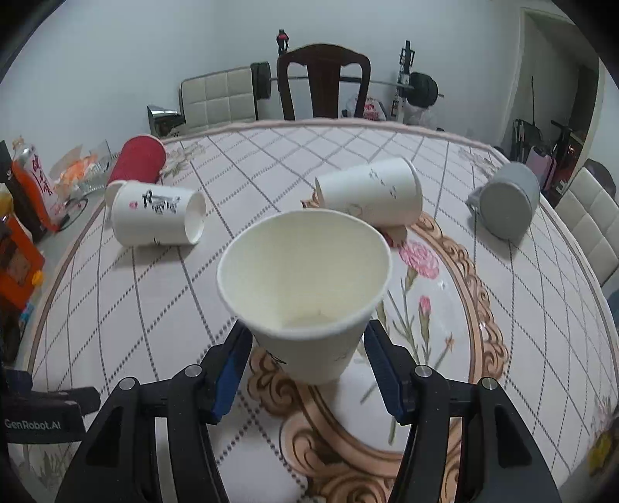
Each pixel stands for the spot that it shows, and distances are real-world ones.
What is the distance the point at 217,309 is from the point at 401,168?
0.201m

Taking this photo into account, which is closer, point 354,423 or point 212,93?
point 354,423

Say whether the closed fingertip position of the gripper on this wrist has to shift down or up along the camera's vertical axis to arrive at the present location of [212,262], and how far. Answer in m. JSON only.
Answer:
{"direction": "up", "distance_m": 0.037}

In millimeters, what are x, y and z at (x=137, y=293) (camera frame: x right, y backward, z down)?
(-167, -189, 31)

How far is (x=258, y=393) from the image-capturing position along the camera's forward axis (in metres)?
0.141

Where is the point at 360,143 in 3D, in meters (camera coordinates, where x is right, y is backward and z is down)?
(0.093, -0.378, -0.212)

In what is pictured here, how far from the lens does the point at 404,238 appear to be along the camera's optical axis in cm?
23.0

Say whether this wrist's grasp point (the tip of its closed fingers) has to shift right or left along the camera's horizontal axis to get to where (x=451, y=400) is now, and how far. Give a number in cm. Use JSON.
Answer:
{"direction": "right", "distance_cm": 4.6}

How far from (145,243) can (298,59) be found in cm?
103.5

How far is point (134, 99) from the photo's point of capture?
572 mm

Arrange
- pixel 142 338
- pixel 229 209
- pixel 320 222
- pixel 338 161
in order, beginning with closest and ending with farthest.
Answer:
pixel 320 222 → pixel 142 338 → pixel 229 209 → pixel 338 161

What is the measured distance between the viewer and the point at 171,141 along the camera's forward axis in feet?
1.457

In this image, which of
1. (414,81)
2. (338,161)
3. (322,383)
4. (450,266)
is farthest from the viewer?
(414,81)

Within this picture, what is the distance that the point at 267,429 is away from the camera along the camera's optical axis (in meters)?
0.125

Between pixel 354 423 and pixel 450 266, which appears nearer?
pixel 354 423

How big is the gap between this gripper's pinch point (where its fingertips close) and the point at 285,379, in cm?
5.0

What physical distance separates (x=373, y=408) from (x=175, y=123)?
105.9 cm

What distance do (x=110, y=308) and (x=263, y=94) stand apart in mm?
1870

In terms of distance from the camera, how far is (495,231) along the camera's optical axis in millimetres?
233

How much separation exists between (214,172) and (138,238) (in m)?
0.170

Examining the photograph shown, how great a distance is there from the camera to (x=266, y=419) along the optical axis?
5.11 inches

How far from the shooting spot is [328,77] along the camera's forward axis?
82.7cm

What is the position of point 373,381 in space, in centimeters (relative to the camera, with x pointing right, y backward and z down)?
(4.5, -14.5, 8.2)

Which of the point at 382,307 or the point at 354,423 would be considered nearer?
the point at 354,423

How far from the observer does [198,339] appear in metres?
0.165

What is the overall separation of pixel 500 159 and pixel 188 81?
1383 millimetres

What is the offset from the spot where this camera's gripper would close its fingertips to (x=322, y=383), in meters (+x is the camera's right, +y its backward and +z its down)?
(0.009, -0.010, 0.041)
